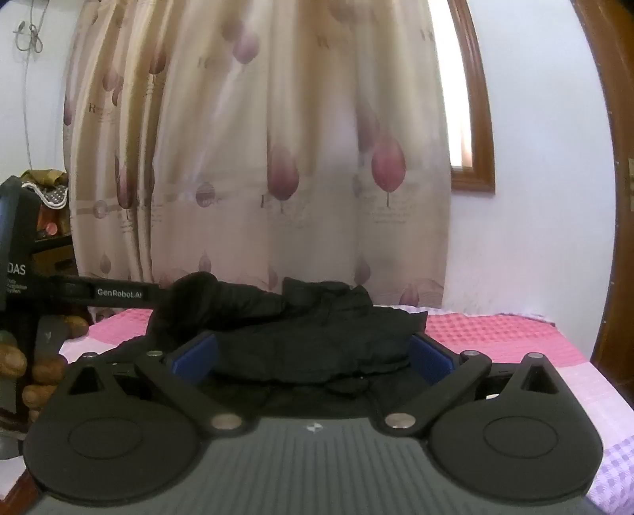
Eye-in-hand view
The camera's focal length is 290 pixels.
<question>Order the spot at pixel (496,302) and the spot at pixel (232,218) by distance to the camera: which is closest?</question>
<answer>the spot at pixel (496,302)</answer>
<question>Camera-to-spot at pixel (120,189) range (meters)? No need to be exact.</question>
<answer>approx. 0.79 metres</answer>
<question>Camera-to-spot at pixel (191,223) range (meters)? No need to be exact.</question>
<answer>approx. 0.84 metres</answer>
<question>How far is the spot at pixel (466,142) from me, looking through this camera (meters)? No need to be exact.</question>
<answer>approx. 0.63 metres</answer>
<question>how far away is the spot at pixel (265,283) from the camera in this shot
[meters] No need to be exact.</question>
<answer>approx. 0.84 metres</answer>
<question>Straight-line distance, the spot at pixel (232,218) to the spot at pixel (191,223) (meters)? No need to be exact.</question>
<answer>approx. 0.14 metres</answer>
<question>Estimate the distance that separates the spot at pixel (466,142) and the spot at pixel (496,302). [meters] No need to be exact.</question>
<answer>approx. 0.43 metres</answer>
